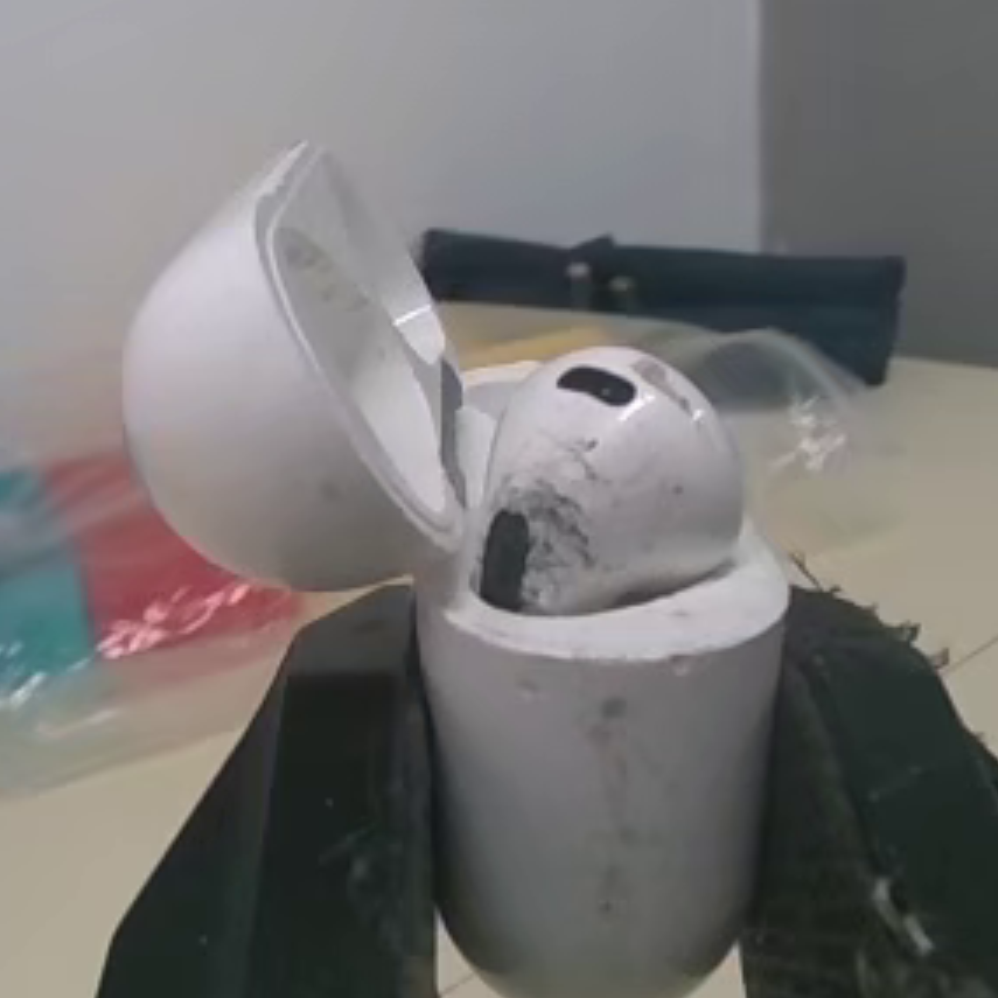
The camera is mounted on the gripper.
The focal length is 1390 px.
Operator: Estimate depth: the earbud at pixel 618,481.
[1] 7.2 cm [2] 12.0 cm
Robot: [1]
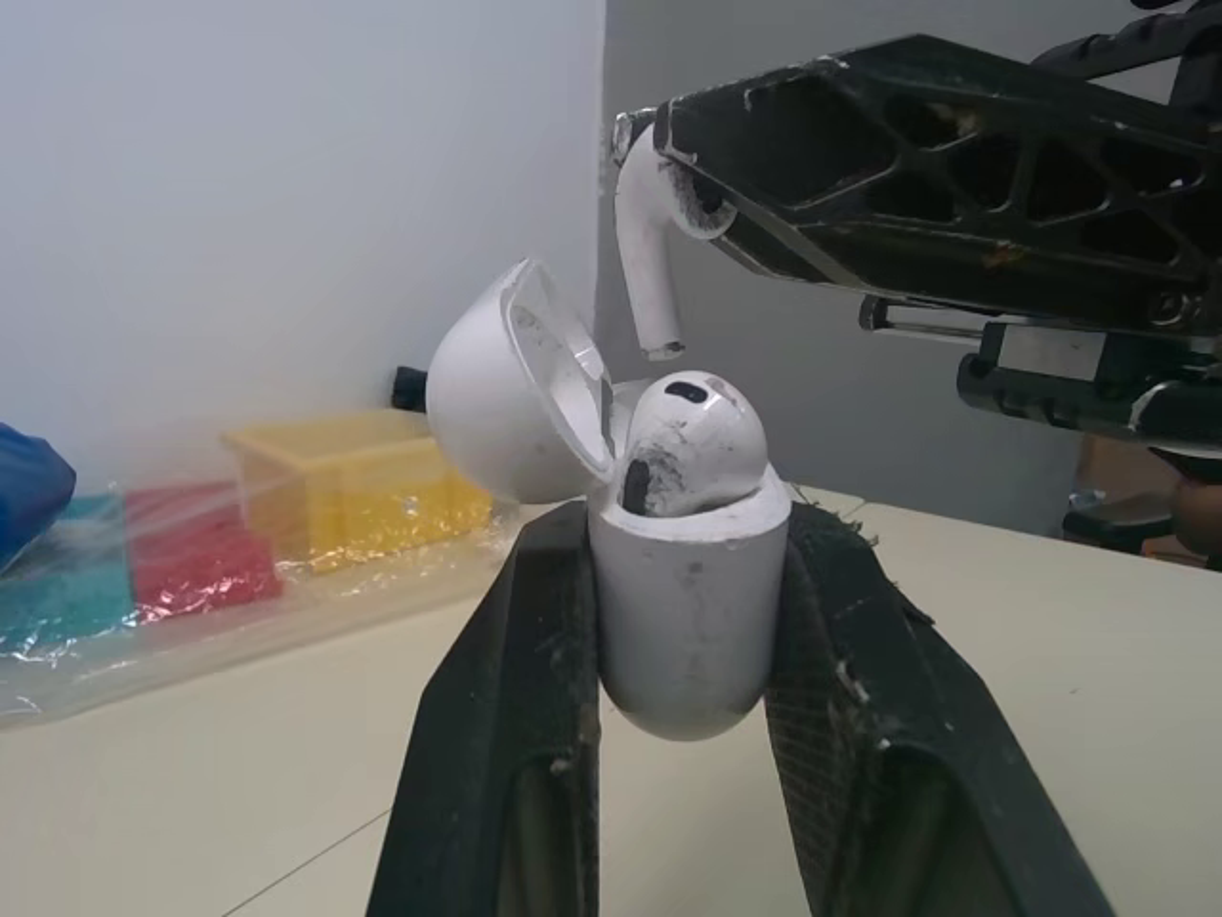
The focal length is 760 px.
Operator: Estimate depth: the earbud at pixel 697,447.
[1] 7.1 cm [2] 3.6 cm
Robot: [1]
